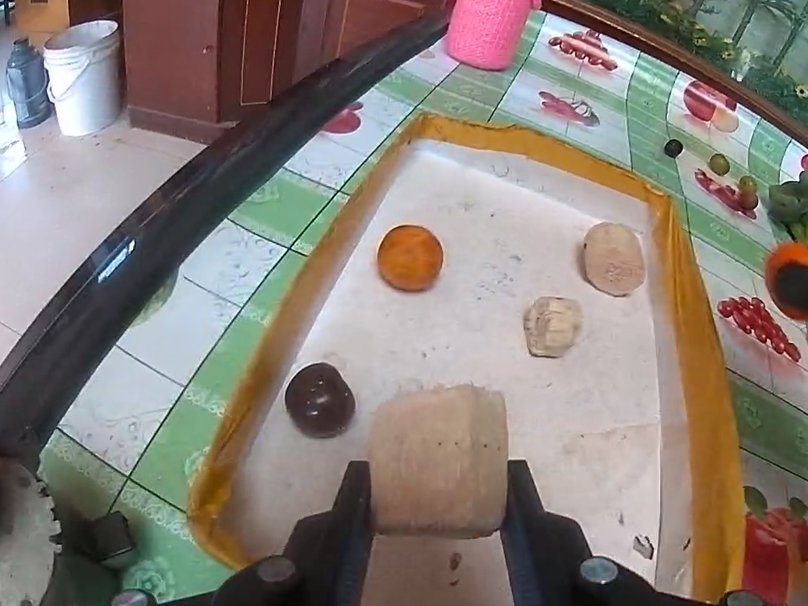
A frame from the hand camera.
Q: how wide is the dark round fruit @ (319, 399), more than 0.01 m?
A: yes
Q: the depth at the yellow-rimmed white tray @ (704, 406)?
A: That's 0.210 m.
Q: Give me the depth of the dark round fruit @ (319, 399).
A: Somewhere near 0.179 m.
